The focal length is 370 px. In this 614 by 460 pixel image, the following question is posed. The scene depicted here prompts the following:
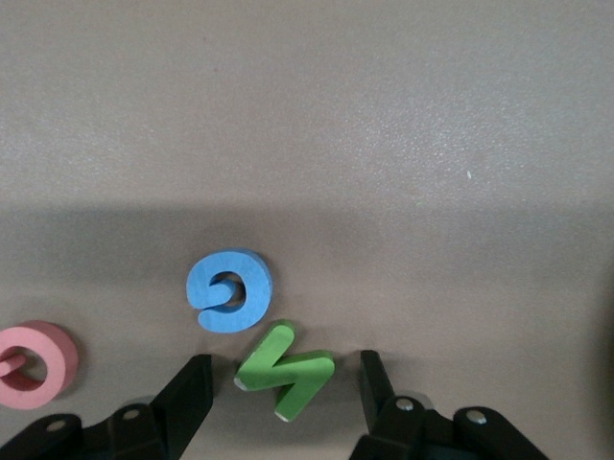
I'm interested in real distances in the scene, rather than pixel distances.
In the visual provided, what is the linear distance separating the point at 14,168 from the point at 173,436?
0.392ft

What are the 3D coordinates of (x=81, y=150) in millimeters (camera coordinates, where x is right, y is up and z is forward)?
(-87, 31, 140)

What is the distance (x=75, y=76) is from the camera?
13.8 cm

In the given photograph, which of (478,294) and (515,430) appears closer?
(515,430)

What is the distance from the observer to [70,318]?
0.482 feet

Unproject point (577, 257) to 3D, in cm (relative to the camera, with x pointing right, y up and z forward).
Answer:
(10.8, -1.0, 14.9)

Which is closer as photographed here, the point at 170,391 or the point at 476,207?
the point at 170,391

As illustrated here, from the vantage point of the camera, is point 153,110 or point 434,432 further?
point 153,110

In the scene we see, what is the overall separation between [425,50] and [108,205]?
135 mm

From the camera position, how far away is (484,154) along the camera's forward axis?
144mm

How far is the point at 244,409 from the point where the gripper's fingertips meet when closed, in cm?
2.4

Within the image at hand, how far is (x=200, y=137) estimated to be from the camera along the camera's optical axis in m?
0.141

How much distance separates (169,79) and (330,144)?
6.5cm

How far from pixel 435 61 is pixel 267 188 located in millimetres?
80

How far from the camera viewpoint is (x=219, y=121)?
0.461 feet

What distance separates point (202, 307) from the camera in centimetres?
14.0

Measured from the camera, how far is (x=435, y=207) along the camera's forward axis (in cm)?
14.6

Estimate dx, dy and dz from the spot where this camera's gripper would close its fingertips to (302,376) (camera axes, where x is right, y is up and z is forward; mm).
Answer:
(8, 4, -20)

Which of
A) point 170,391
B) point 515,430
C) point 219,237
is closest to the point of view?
point 515,430

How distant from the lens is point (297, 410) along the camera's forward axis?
0.476ft

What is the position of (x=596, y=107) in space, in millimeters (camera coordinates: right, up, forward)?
(112, 48, 144)

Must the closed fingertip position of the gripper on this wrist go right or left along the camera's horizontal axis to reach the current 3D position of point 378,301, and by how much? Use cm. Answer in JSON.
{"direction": "right", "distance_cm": 3.9}

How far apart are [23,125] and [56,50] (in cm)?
3.1

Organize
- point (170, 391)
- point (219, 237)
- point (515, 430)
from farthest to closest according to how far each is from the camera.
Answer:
point (219, 237) → point (170, 391) → point (515, 430)

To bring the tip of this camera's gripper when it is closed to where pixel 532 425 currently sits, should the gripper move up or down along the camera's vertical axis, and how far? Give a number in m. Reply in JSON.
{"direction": "down", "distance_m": 0.022}

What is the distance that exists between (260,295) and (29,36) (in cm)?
12.8

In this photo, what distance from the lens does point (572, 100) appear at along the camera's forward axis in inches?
5.64
